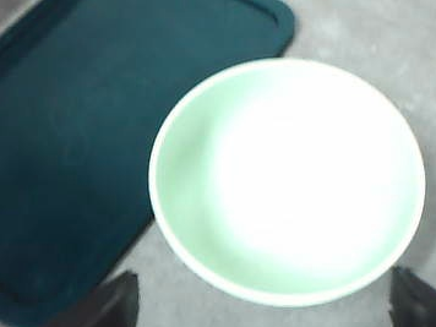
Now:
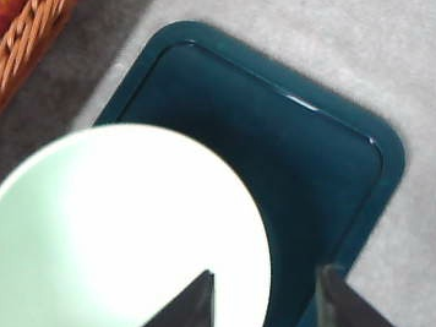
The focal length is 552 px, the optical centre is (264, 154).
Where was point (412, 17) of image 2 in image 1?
out of view
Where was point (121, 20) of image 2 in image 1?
out of view
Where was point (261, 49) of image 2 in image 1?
out of view
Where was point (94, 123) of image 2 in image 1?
out of view
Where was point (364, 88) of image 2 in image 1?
out of view
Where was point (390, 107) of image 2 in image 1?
out of view
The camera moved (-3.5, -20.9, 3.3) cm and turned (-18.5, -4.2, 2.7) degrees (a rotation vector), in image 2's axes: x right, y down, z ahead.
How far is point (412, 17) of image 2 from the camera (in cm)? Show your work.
Match in image 1: out of view, so can't triangulate
Depth by eye: about 31.9 cm
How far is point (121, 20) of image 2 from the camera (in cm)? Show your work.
Match in image 1: out of view, so can't triangulate
Depth by eye: about 32.7 cm
